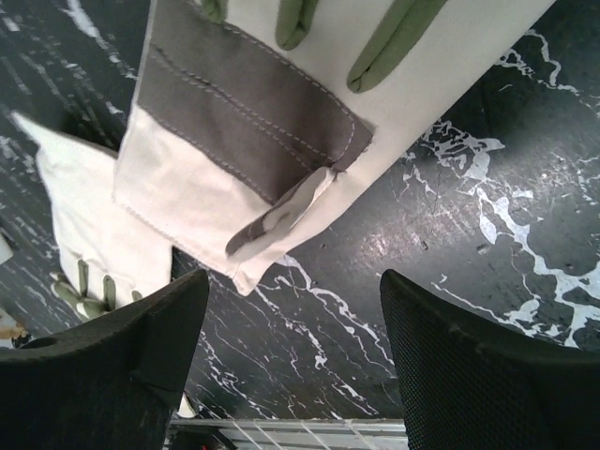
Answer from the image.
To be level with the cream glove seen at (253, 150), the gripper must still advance 3.3 inches.
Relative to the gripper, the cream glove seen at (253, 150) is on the left.
